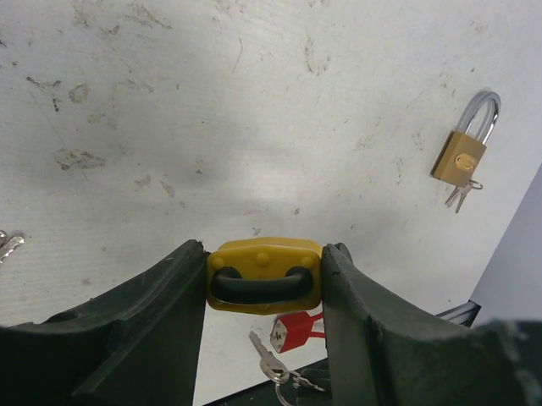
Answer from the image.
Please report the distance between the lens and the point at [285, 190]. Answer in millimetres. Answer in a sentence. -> From where the picture was taken, the point at [285, 190] is about 270 millimetres away.
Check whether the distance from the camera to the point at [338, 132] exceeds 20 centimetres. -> Yep
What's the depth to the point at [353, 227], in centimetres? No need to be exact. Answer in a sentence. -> The point at [353, 227] sits 34 centimetres from the camera.
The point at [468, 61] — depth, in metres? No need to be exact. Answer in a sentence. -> Along the camera's viewing axis, the point at [468, 61] is 0.33 metres out.
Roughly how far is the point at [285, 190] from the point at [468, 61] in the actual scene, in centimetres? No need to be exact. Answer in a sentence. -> The point at [468, 61] lies at a distance from the point at [285, 190] of about 22 centimetres.
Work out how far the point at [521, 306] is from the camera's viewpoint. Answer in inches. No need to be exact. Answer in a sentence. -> From the lens, the point at [521, 306] is about 25 inches away.
